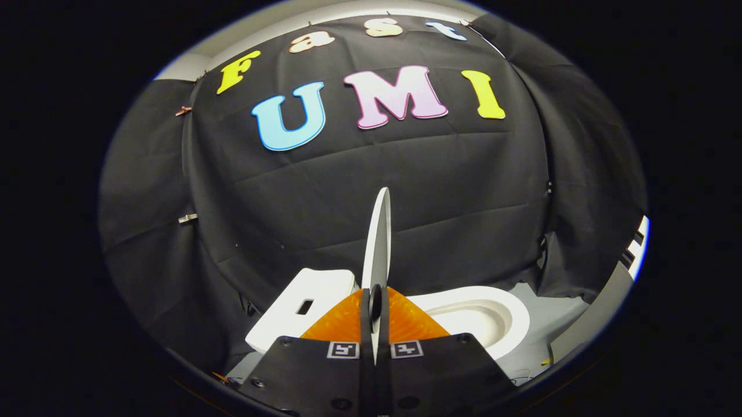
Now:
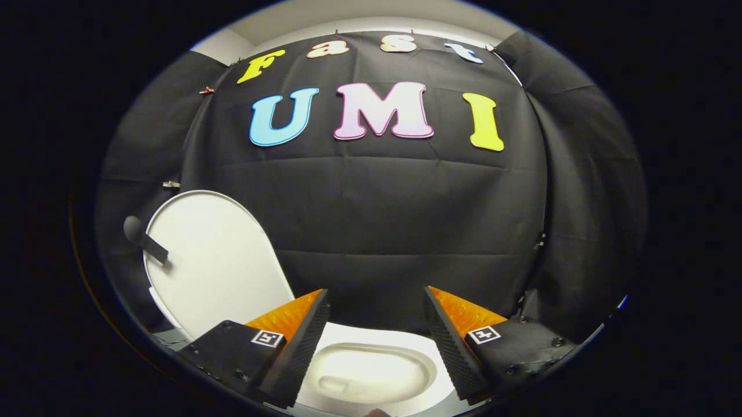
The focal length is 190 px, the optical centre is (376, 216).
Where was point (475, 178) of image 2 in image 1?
[489, 145]
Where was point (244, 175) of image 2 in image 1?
[272, 183]
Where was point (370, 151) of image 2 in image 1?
[396, 135]
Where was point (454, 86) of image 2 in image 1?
[450, 65]
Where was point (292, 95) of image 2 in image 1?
[295, 92]
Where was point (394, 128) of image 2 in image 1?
[413, 111]
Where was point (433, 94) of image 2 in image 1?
[436, 74]
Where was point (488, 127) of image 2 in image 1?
[489, 99]
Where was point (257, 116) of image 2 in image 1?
[262, 122]
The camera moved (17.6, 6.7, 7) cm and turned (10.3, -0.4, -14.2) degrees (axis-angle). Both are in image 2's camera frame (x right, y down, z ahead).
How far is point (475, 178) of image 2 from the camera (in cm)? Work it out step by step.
Same point in image 1: (489, 145)
Lens distortion: too large to triangulate
Depth ≈ 63.1 cm
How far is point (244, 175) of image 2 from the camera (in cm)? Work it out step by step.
Same point in image 1: (272, 183)
Lens distortion: too large to triangulate
Depth ≈ 65.5 cm
